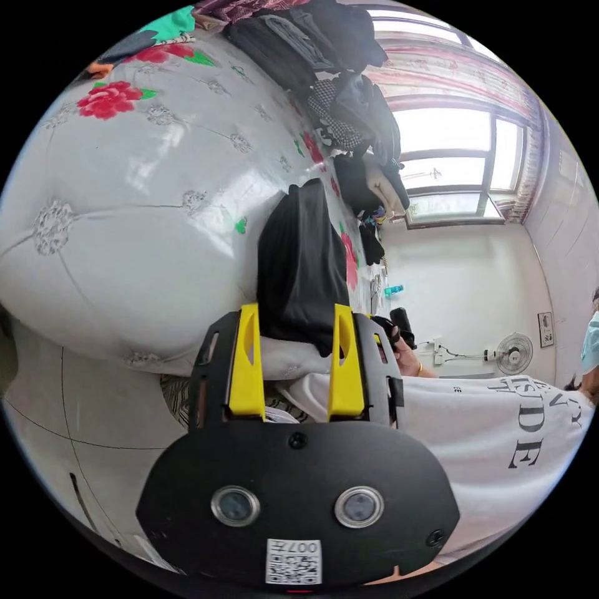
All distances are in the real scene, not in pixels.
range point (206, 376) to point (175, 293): 7.4 cm
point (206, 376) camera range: 7.0 cm
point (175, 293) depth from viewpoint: 10.8 cm
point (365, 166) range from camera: 59.1 cm
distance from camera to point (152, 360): 10.1 cm
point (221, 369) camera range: 7.3 cm
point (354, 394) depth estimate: 6.7 cm
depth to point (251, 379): 7.1 cm
